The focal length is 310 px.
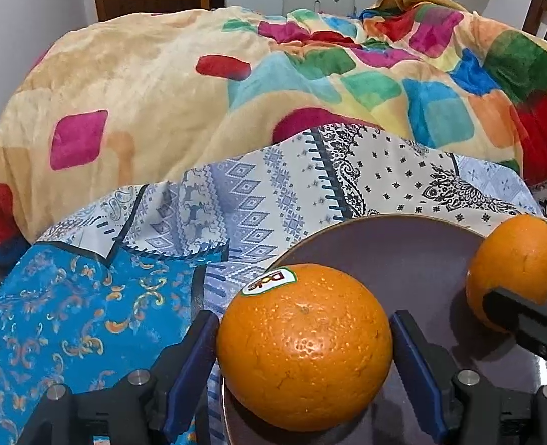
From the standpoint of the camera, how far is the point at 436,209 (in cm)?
23.8

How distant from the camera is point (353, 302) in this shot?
0.10 m

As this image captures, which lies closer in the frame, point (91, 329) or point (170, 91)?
point (91, 329)

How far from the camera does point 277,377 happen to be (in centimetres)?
8.6

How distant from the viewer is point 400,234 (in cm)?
17.2

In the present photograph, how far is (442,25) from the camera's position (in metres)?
0.53

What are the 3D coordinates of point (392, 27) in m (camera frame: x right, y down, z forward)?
(0.325, -0.571, 0.716)

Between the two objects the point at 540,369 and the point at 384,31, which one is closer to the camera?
the point at 540,369

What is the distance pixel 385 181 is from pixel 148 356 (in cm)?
25.4

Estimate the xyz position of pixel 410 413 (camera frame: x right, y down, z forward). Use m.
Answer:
(0.064, 0.091, 0.116)

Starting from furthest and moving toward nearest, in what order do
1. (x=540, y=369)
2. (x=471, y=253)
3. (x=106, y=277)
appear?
(x=106, y=277), (x=471, y=253), (x=540, y=369)

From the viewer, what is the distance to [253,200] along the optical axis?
0.30 meters

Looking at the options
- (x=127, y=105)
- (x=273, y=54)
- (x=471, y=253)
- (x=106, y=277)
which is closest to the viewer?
(x=471, y=253)

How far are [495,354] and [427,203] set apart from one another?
0.16 meters

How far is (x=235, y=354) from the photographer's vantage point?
3.75 inches

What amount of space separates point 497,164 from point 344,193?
0.28 metres

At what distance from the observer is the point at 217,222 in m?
0.30

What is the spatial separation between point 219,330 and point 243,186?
0.680ft

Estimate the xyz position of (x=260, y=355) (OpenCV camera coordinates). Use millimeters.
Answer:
(-5, 41, 90)

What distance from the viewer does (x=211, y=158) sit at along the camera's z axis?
304mm

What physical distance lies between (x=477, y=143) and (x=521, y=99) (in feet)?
0.68

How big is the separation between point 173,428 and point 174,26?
29.43 inches

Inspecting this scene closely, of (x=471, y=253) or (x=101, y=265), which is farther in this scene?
(x=101, y=265)
